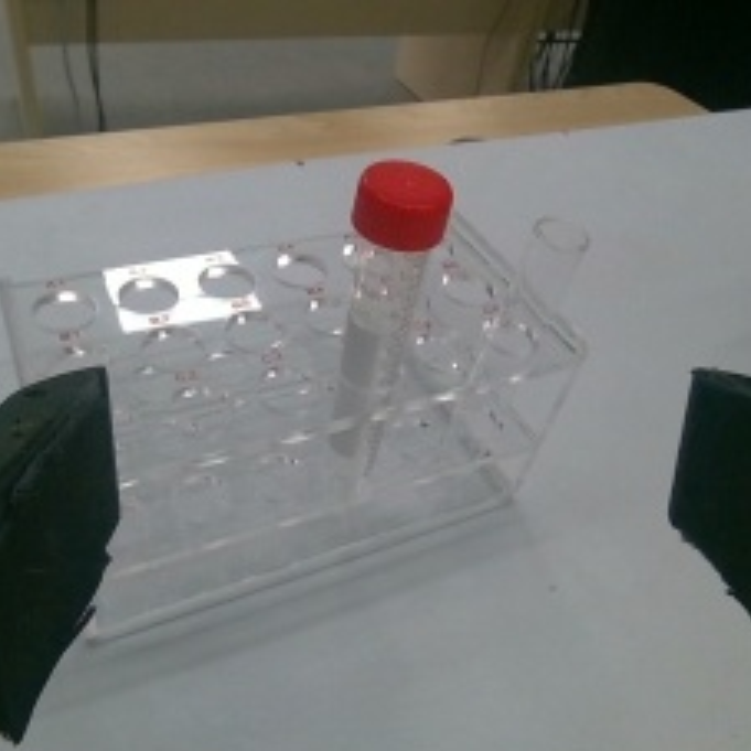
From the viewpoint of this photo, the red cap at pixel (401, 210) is 15.0 cm away.
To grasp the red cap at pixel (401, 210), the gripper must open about 2.0 cm.
